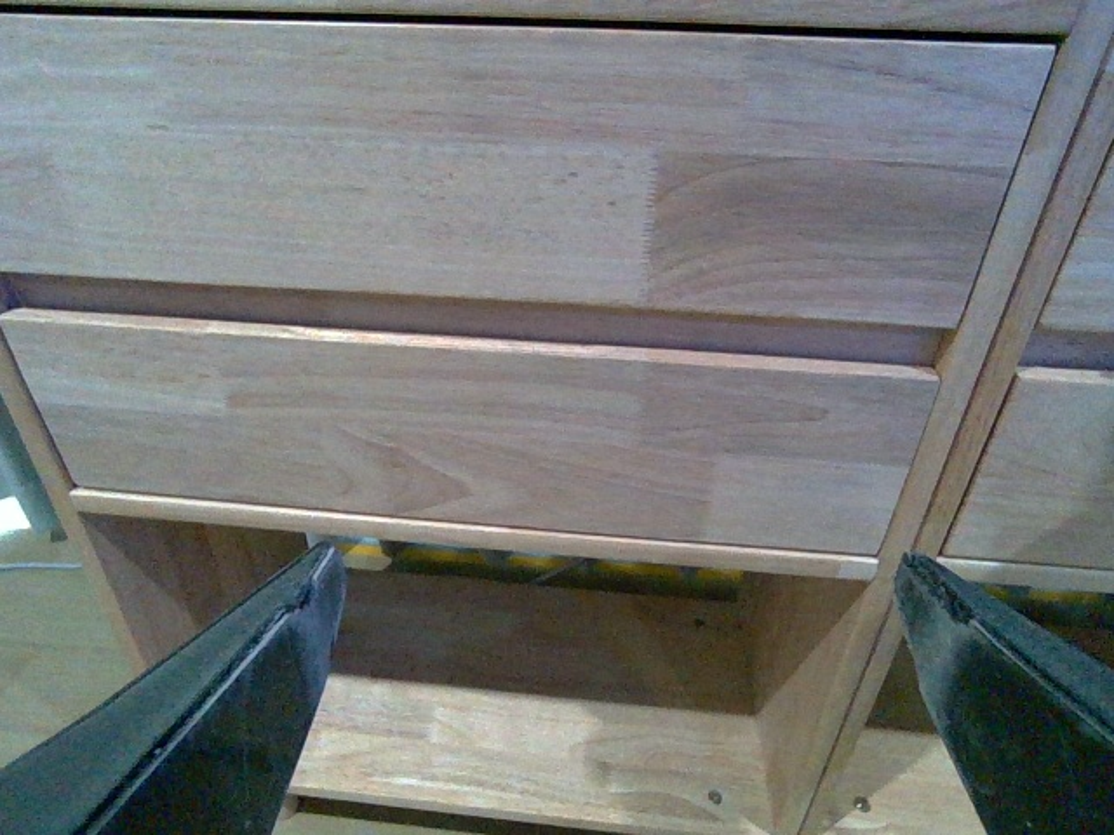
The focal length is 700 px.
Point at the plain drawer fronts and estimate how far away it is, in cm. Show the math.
Location: (470, 420)
Endpoints: (34, 400), (910, 462)
Size in the image = √((910 - 34)² + (462 - 400)²) = 878 px
Physical size ≈ 54.9 cm
Depth = focal length × physical size / size in the image = 700 × 54.9 / 878 = 43.8 cm
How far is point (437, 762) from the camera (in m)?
0.684
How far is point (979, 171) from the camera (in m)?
0.317
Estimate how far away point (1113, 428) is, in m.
0.387
